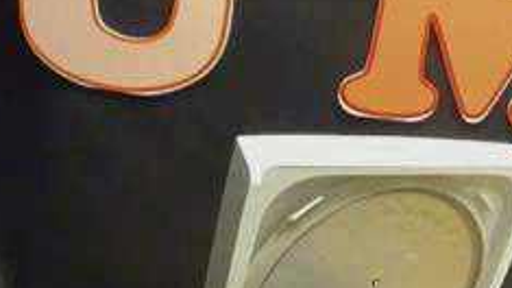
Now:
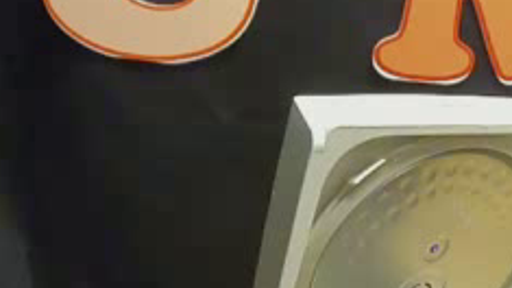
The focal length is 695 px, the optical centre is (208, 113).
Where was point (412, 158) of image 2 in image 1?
[351, 196]
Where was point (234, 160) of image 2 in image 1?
[199, 189]
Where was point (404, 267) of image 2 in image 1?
out of view
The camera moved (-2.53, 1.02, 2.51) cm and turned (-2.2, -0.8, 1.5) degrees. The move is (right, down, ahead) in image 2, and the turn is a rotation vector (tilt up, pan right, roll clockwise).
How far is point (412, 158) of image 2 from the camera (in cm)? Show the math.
Same point in image 1: (351, 196)
Lens distortion: too large to triangulate
Depth by eye: about 40.9 cm
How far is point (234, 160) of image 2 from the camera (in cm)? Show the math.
Same point in image 1: (199, 189)
Lens distortion: too large to triangulate
Depth by eye: about 86.3 cm
